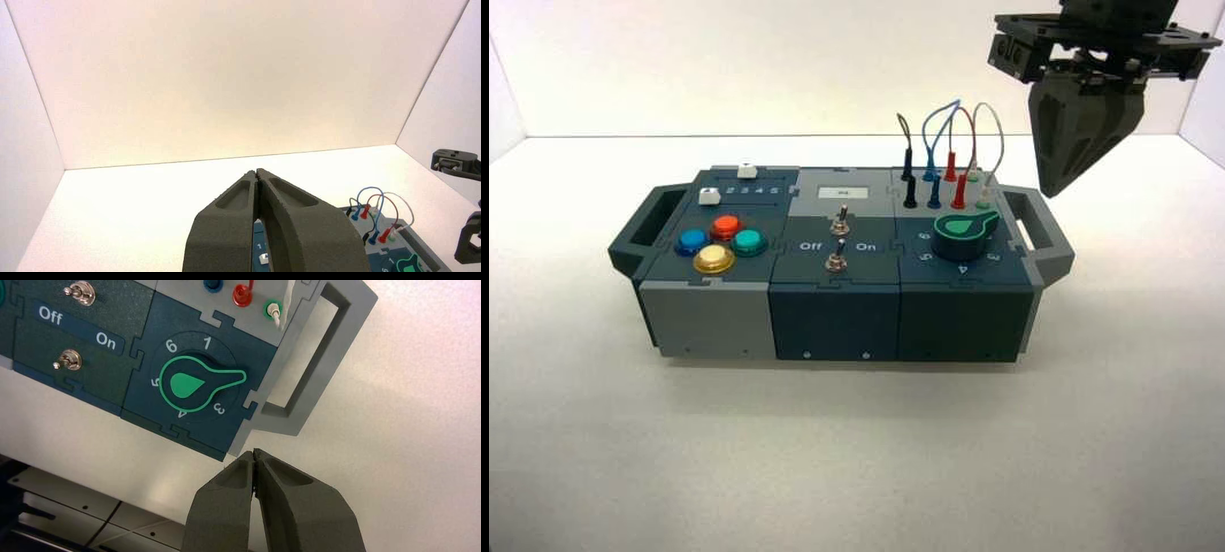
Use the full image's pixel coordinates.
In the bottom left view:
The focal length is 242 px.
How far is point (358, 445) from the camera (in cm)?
28.8
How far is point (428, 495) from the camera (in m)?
0.302
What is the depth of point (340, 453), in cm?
29.4
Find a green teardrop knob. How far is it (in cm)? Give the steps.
Location: (190, 385)
Edges: (192, 412), (206, 364)
Span in pixels = sqrt((206 - 192)**2 + (412 - 364)**2) = 50 px
True span ~ 3.7 cm
Distance = focal length * true span / span in pixels = 242 * 3.7 / 50 = 17.9 cm
